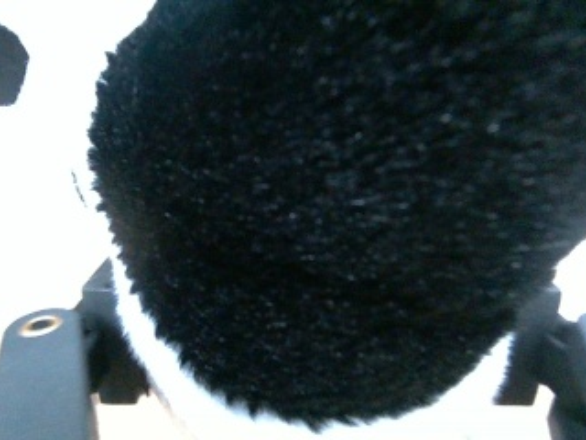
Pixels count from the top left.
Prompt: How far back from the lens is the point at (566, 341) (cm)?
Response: 7.3 cm

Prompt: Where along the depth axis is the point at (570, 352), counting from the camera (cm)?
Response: 7.1 cm

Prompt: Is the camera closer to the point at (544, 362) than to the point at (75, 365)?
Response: No

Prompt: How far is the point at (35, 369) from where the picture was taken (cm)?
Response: 5.6 cm

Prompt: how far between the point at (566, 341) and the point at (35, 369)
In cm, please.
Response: 8.8 cm

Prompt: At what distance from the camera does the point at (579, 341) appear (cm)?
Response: 7.0 cm

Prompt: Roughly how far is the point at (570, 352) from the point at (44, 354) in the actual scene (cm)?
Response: 8.7 cm

